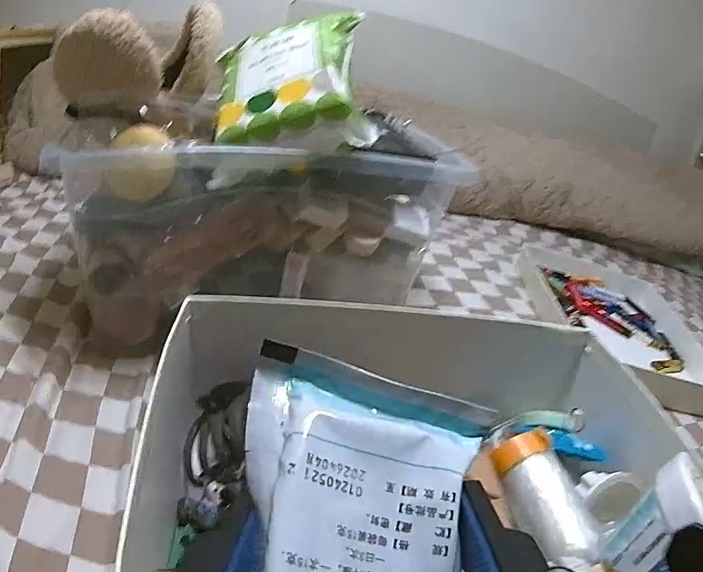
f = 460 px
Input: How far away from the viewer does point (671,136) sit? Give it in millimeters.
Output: 1232 mm.
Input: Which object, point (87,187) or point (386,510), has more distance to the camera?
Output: Point (87,187).
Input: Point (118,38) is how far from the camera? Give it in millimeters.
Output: 267 mm.
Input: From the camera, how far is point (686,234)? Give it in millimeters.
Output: 941 mm.
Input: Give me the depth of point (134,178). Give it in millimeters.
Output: 309 mm.
